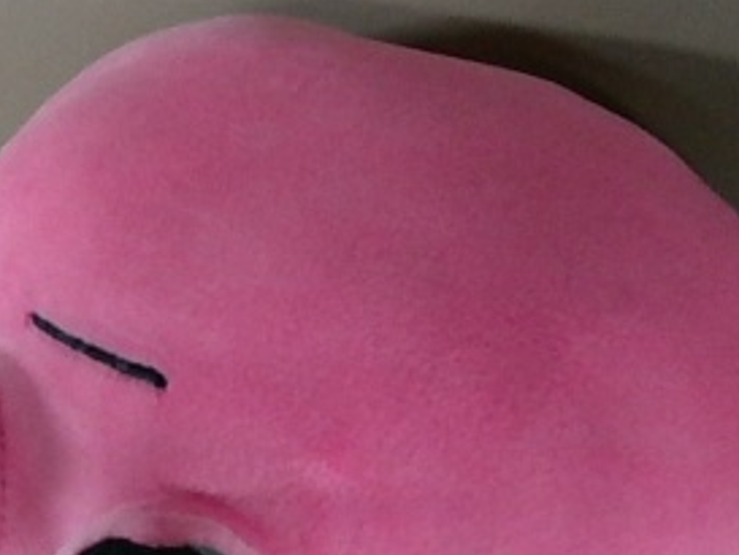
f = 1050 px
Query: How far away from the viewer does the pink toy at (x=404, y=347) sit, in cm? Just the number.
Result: 16.9
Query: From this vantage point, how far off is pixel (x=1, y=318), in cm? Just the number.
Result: 17.2
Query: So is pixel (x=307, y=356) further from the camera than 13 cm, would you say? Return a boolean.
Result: True
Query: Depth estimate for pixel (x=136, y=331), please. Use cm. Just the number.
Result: 16.6
